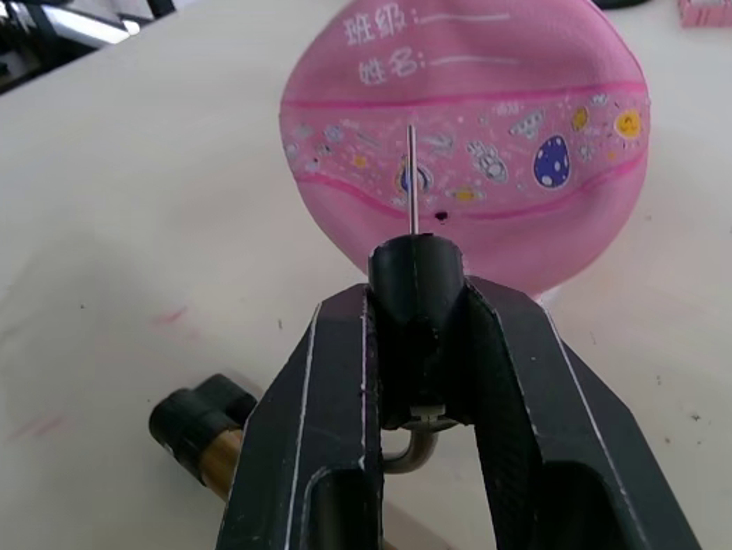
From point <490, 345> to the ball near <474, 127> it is 207mm.
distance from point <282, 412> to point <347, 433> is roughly 9mm
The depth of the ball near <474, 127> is 265mm.
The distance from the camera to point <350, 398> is 65mm.
